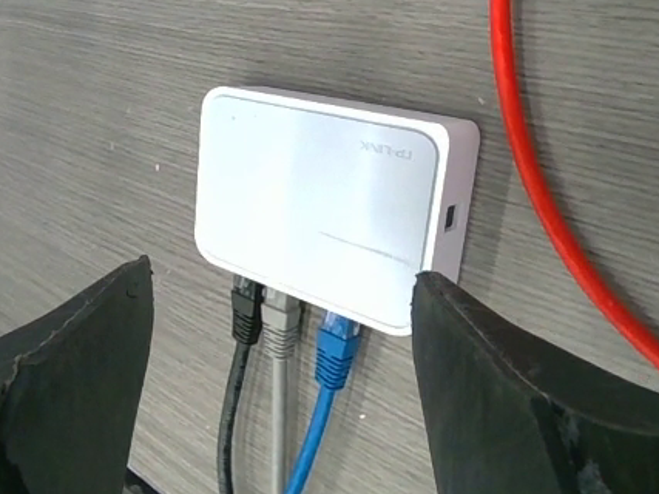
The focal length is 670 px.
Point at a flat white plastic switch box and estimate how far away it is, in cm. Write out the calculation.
Location: (323, 204)
Edge pixels: (312, 305), (345, 100)
Apparent size = sqrt((345 - 312)^2 + (305 - 100)^2) = 208 px
Physical size ≈ 7.2 cm
Distance = focal length * physical size / apparent size = 670 * 7.2 / 208 = 23.2 cm
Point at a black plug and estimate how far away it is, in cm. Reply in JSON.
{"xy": [246, 309], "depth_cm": 26.7}
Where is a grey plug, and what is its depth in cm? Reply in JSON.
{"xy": [284, 320], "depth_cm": 25.4}
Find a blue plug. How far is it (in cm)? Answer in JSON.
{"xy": [335, 346], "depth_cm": 23.9}
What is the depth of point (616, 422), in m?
0.06
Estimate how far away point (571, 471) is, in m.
0.06
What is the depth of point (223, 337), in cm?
30.0
